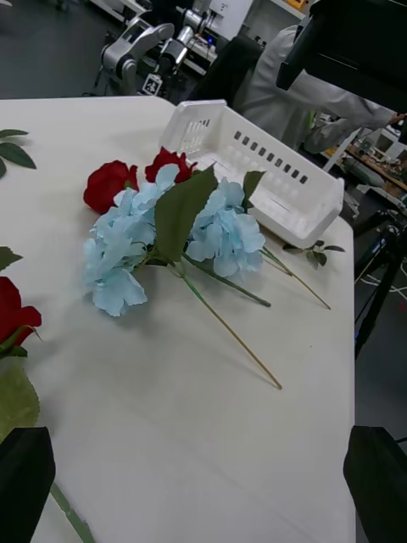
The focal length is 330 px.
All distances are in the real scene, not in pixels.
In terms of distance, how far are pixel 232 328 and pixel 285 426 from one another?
0.127 m

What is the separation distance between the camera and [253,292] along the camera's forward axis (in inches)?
19.89

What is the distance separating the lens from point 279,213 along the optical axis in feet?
2.513

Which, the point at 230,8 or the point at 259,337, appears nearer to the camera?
the point at 259,337

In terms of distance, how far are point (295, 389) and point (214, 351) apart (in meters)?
0.110

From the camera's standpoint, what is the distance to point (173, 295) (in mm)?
418

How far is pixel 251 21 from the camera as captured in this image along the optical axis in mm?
4833

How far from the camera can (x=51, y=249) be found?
0.381 m

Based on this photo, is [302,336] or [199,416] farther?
[302,336]

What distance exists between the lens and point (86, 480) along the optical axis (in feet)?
0.780

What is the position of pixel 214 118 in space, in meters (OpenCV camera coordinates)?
(0.032, -0.365, 0.787)

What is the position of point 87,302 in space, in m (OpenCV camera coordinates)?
(-0.120, 0.032, 0.350)

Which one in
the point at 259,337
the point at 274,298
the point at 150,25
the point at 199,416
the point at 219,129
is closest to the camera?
the point at 199,416

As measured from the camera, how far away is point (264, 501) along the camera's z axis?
0.286 metres

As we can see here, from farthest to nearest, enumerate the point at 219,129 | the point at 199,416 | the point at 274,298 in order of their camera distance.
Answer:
the point at 219,129 → the point at 274,298 → the point at 199,416

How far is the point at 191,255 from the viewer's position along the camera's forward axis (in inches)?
18.58

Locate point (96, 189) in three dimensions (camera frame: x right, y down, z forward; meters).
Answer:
(-0.137, -0.107, 0.431)

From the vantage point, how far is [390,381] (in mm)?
1946

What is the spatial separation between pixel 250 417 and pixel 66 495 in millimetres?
184

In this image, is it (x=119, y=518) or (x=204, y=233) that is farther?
(x=204, y=233)

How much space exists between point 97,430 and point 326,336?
1.210ft

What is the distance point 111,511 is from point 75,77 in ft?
11.789

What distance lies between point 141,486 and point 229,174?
698 millimetres
